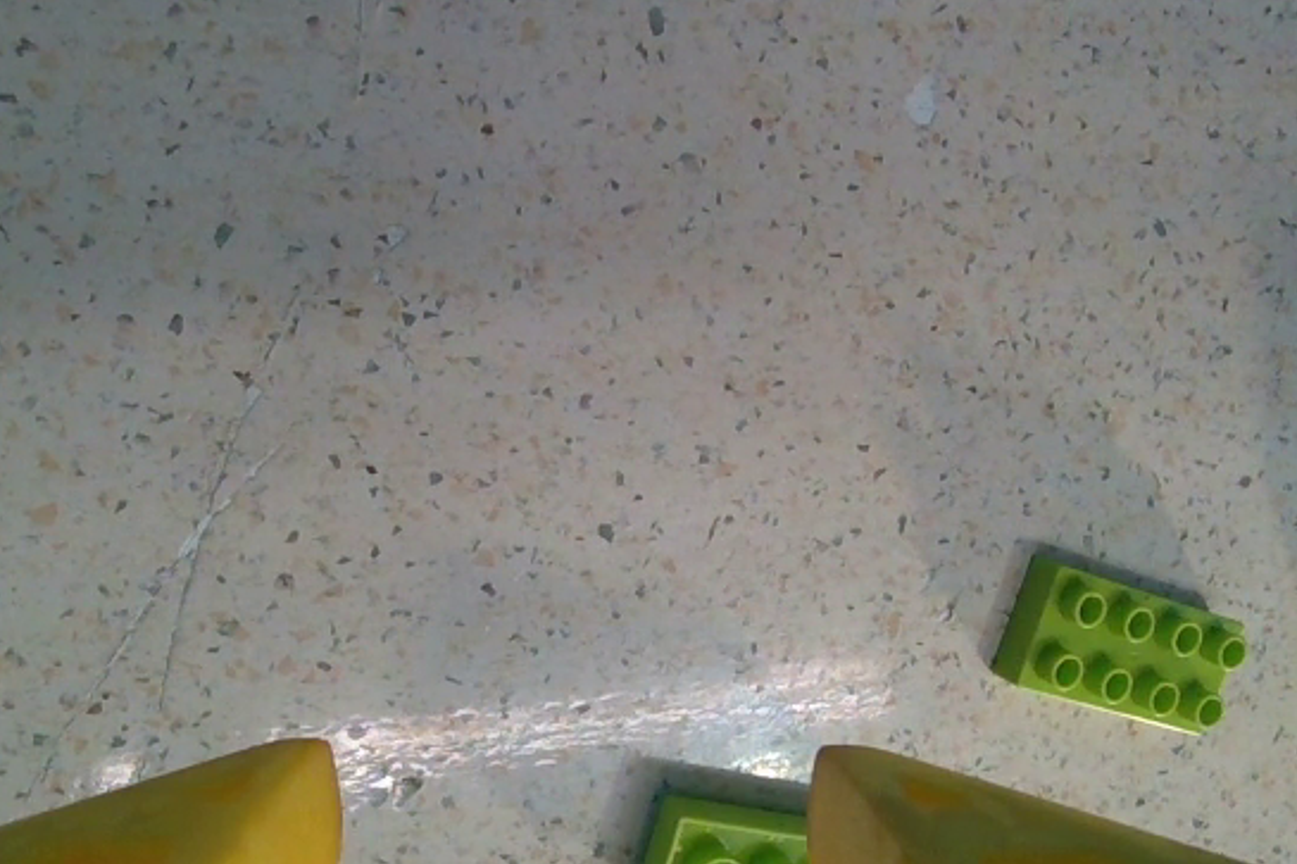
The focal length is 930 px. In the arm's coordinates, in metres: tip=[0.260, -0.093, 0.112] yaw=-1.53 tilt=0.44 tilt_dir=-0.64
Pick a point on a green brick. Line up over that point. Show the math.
Green brick: pixel (1112, 646)
Where the gripper would land: (432, 556)
Offset right in the image ≈ 0.166 m
Offset up in the image ≈ -0.031 m
Image right, in the arm's axes = (cos(yaw), sin(yaw)) = (cos(-1.53), sin(-1.53)) = (0.041, -0.999)
Image up, in the arm's axes = (-sin(yaw), cos(yaw)) = (0.999, 0.041)
Move = offset right × image right + offset up × image up = 0.166 × (0.041, -0.999) + (-0.031) × (0.999, 0.041) = (-0.024, -0.167) m
New position = tip + move = (0.260, -0.093) + (-0.024, -0.167) = (0.236, -0.260) m
Length of the move = √((-0.024)² + (-0.167)²) = 0.169 m
Lined up to begin with (within 0.02 m)? 0.169 ≥ 0.02, so no
